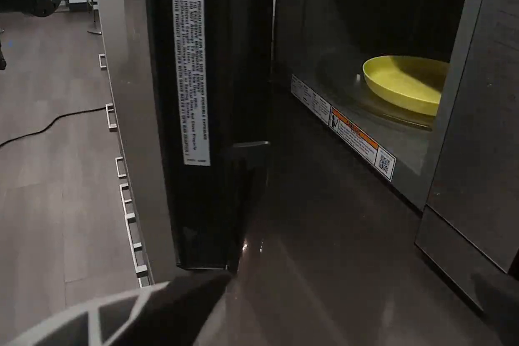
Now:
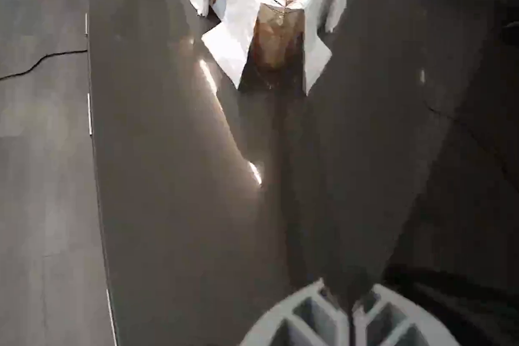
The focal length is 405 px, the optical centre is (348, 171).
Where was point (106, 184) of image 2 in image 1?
[125, 128]
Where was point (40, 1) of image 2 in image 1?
[48, 71]
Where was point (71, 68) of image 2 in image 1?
[83, 125]
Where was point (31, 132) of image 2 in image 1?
[49, 181]
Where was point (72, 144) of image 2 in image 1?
[87, 188]
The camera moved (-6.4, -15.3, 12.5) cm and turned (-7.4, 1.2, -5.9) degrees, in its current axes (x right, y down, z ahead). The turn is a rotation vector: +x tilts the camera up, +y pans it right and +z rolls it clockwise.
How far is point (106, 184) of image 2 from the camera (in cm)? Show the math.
Match in image 1: (125, 128)
Lens distortion: too large to triangulate
Depth by eye ≈ 33.9 cm
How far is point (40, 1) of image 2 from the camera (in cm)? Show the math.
Match in image 1: (48, 71)
Lens distortion: too large to triangulate
Depth by eye ≈ 241.9 cm
